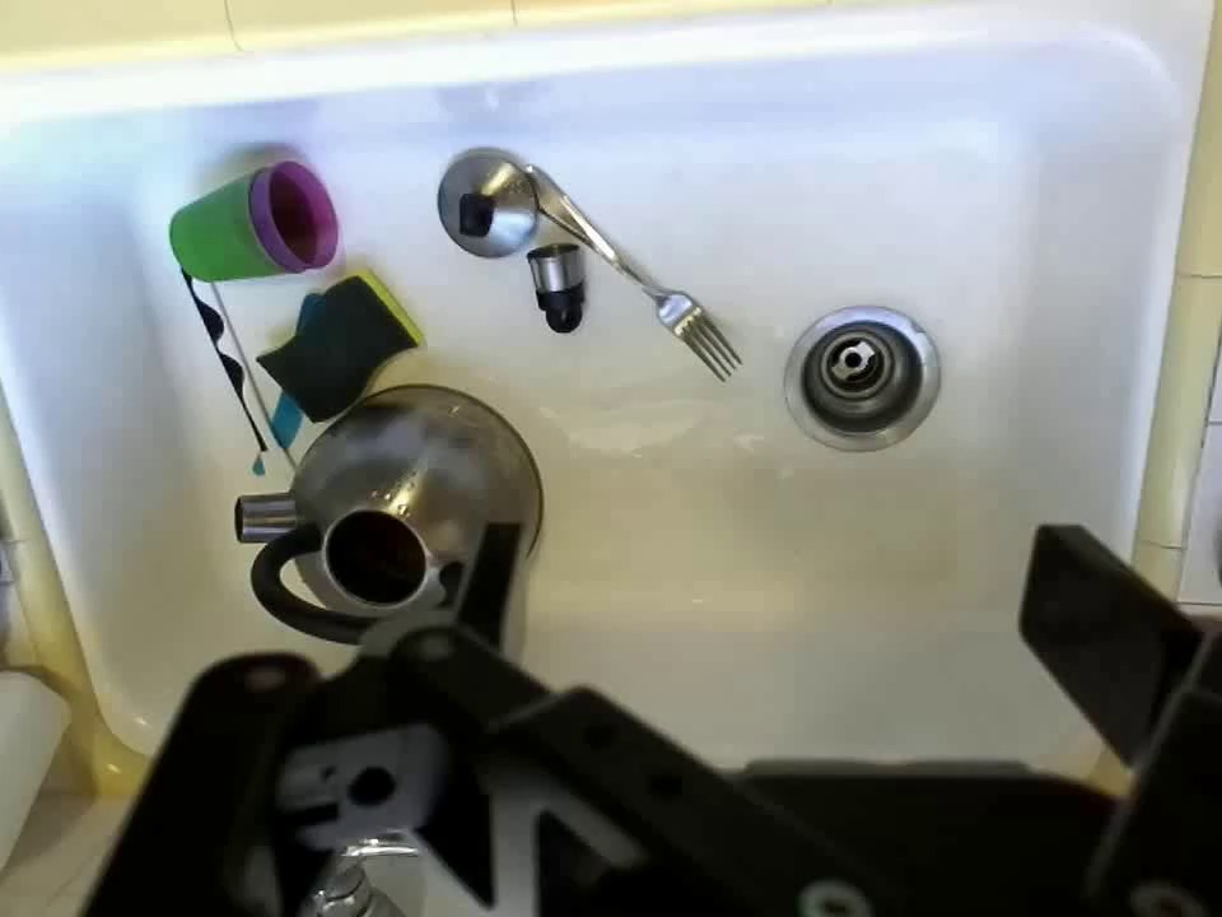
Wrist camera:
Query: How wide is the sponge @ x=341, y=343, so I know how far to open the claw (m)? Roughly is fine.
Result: 0.08 m
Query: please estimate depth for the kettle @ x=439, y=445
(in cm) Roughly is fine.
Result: 69 cm
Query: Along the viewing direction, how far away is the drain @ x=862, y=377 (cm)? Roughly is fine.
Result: 70 cm
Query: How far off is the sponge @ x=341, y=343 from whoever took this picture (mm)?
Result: 723 mm
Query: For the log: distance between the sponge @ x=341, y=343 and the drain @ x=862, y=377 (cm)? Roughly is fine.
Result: 40 cm
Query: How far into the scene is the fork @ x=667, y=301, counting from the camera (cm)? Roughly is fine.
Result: 69 cm
